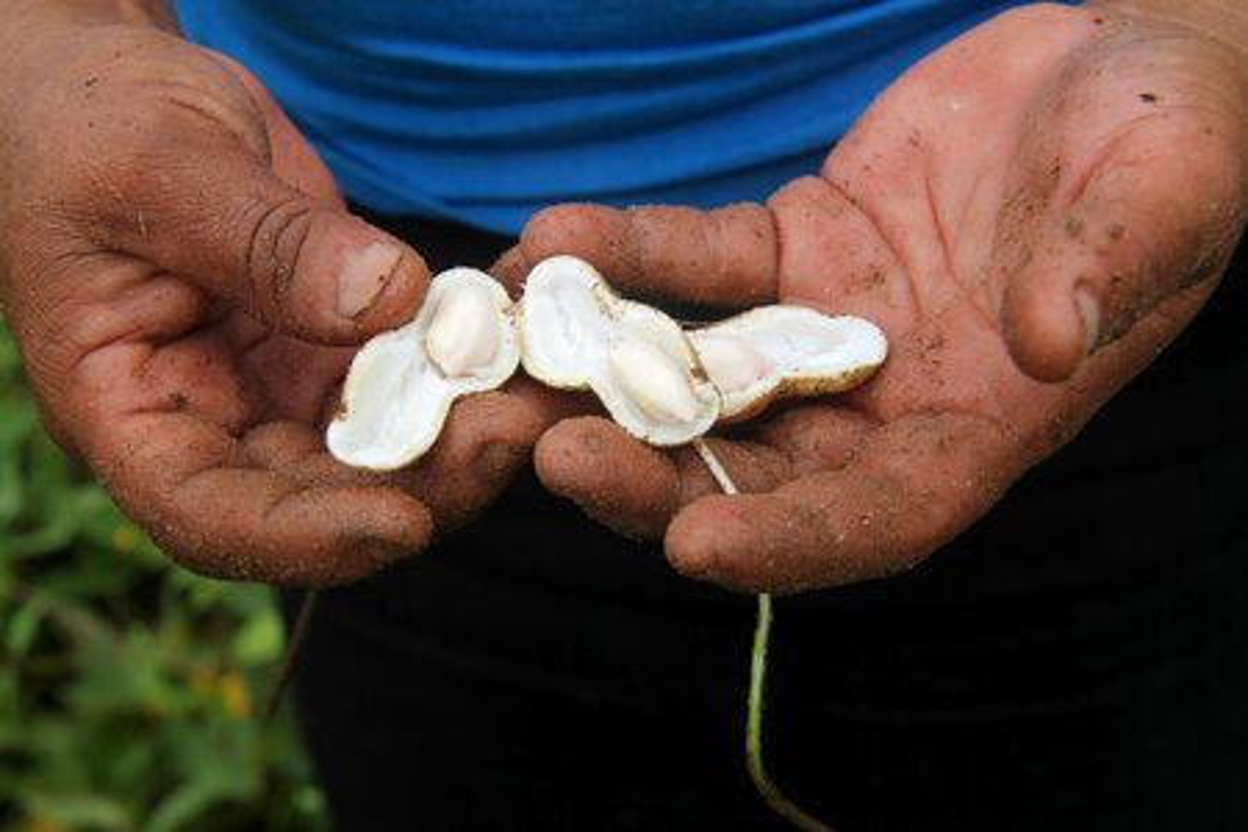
the depth at the white peanut seed at (464,331)? Report lengths in inches. Tell me briefly. -> Roughly 16.4 inches from the viewpoint.
Do you think the spot at (1227,550) or the spot at (1049,339) is closer to the camera? Tell me briefly. -> I'd say the spot at (1049,339).
What is the depth value of the spot at (1119,431)? Report lengths in inches. Tell me briefly. -> 16.8 inches or so.
How far from the camera would you say the spot at (556,90) is? Report lengths in inches. Tell me briefly. -> About 16.7 inches.
Find the distance between the spot at (1049,339) and the white peanut seed at (464,331). Report lengths in inches. Tell me briefly. -> Estimated: 3.9 inches.
What distance separates the spot at (1227,550) from the spot at (556,90)? Report lengths in inches. Tell me briefly. -> My estimate is 5.1 inches.
